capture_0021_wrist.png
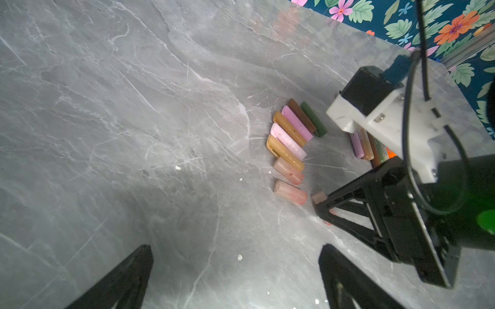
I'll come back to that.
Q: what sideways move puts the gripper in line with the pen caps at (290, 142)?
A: From here, 2.8 in right.
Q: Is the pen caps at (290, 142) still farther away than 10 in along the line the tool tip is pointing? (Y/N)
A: N.
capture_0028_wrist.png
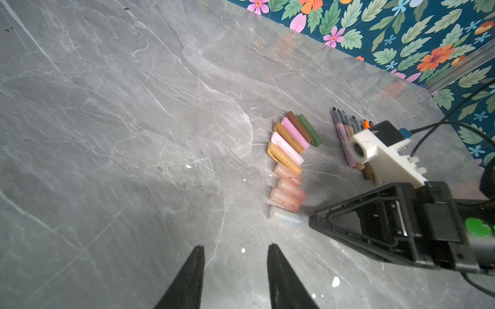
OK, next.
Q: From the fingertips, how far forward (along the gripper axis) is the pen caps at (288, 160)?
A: 5.9 in more.
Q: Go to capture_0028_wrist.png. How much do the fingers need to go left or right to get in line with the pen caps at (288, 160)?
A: About 2.9 in right, I think.
